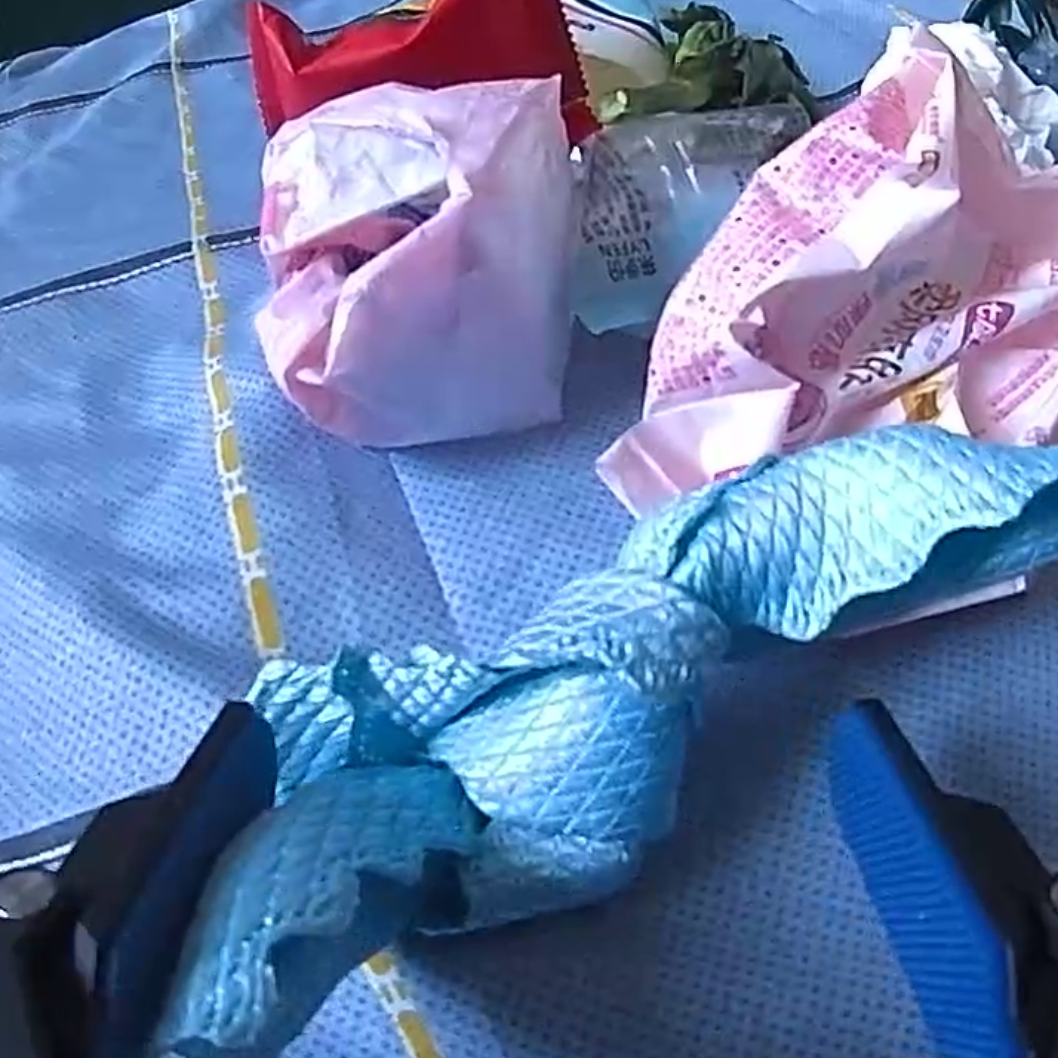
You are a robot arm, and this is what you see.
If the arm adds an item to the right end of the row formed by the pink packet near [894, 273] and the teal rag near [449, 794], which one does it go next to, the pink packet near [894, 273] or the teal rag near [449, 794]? The pink packet
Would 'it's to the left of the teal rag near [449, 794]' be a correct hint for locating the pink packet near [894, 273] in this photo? No
